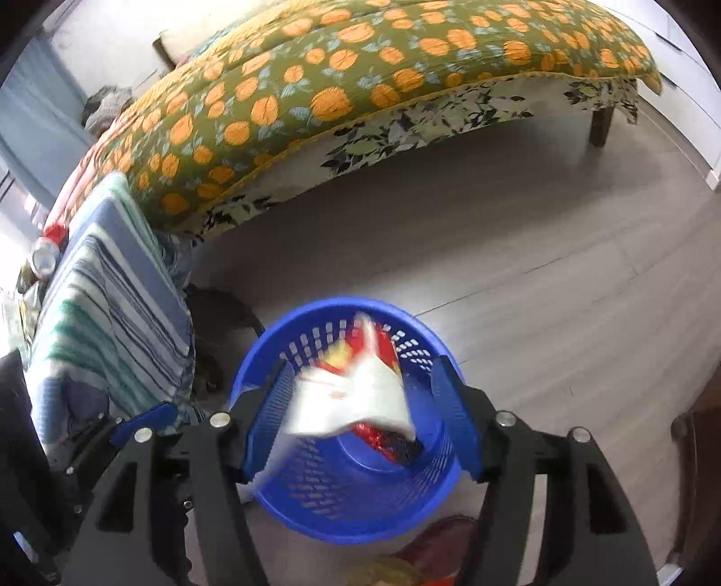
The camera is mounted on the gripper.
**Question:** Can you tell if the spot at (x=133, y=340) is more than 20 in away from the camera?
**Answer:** No

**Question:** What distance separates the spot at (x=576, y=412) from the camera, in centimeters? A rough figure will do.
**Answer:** 35 cm

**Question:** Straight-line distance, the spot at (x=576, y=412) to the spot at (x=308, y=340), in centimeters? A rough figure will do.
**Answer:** 48 cm

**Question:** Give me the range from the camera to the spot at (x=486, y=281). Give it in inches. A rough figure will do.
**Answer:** 20 in

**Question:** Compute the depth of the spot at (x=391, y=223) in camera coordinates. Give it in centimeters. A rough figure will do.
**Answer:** 62 cm

